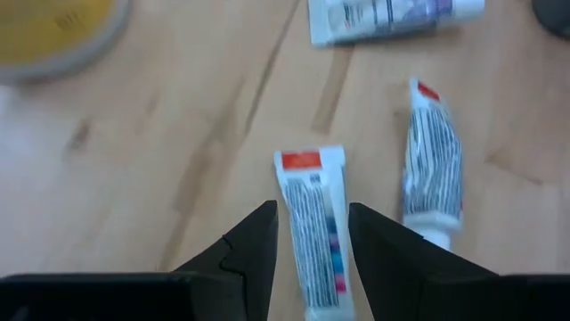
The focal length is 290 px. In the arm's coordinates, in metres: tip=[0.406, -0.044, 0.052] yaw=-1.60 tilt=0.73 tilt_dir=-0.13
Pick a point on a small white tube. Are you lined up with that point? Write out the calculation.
Small white tube: at (309, 169)
Going straight down, the gripper lands at: (303, 225)
Offset right in the image ≈ 0.003 m
Offset up in the image ≈ 0.028 m
Image right, in the arm's axes = (cos(yaw), sin(yaw)) = (cos(-1.60), sin(-1.60)) = (-0.029, -1.000)
Image up, in the arm's axes = (-sin(yaw), cos(yaw)) = (1.000, -0.029)
Move = offset right × image right + offset up × image up = 0.003 × (-0.029, -1.000) + 0.028 × (1.000, -0.029) = (0.028, -0.004) m
Target = tip + move = (0.406, -0.044) + (0.028, -0.004) = (0.434, -0.048) m
Distance to move = √(0.028² + (-0.004)²) = 0.028 m
Lined up (within 0.02 m)? 0.028 ≥ 0.02, so no
